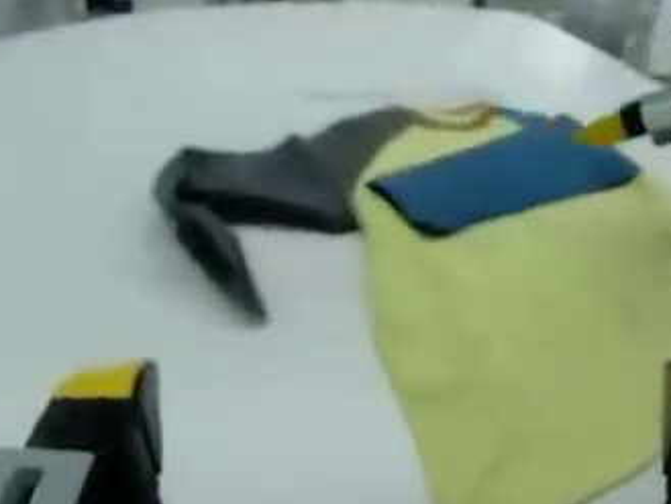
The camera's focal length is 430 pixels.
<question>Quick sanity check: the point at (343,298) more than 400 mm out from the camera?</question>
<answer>No</answer>
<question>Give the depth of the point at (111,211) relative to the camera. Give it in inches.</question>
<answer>14 in</answer>
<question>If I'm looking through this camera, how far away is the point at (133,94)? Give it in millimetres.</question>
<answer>525 mm</answer>
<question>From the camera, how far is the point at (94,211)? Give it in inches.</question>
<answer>14 in</answer>
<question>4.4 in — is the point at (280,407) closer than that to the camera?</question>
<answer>No</answer>
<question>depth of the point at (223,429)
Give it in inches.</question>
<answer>8 in</answer>
